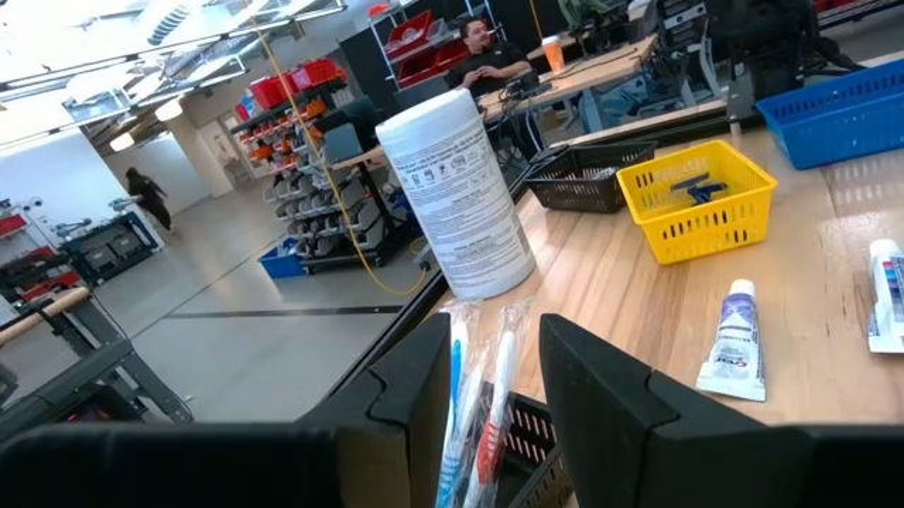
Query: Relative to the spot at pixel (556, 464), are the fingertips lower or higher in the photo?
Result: higher
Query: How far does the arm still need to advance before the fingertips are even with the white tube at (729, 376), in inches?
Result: 6 inches
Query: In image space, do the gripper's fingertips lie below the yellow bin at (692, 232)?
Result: yes
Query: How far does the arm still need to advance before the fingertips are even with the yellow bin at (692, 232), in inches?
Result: 11 inches
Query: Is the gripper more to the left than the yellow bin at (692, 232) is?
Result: yes
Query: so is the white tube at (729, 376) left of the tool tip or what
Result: no
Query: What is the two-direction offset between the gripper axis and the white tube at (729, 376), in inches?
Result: right 6 inches, then down 4 inches
